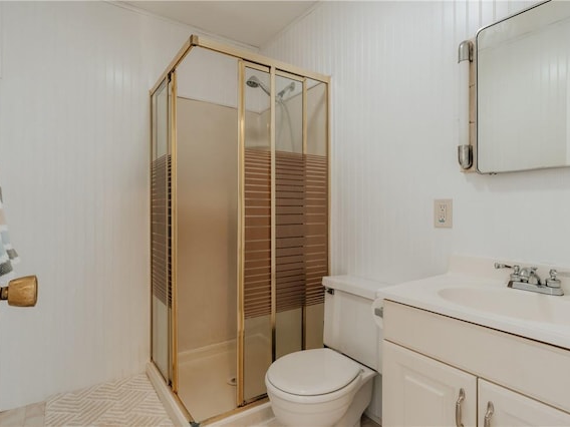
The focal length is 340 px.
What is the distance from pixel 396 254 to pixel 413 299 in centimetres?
66

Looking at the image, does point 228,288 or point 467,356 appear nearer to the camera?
point 467,356

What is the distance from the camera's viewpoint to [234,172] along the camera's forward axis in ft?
6.42

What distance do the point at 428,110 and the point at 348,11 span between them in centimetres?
89

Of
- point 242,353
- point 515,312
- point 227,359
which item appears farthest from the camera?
point 227,359

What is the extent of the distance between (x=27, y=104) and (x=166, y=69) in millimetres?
847

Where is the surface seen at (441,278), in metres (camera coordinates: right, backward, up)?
(0.67, -1.47, -0.28)

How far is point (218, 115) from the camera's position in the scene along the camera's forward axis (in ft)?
7.54

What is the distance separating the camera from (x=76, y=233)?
217 centimetres

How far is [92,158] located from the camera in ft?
7.28

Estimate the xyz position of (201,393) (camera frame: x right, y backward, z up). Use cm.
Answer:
(-52, -209, -111)

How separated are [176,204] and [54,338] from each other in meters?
1.14

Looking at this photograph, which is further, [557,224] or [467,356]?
[557,224]

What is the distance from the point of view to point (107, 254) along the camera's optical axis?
2278 mm

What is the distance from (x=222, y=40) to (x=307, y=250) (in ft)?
6.04

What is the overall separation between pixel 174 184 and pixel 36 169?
2.83 ft

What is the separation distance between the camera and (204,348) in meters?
2.47

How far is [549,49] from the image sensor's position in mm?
1260

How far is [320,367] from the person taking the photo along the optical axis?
64.0 inches

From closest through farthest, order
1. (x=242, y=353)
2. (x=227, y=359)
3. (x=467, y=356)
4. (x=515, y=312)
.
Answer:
(x=467, y=356)
(x=515, y=312)
(x=242, y=353)
(x=227, y=359)

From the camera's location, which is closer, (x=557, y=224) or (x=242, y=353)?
(x=557, y=224)

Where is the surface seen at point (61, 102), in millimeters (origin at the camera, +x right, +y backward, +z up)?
(-1394, -2117, 692)

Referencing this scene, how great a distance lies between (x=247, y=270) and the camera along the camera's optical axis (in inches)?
75.2
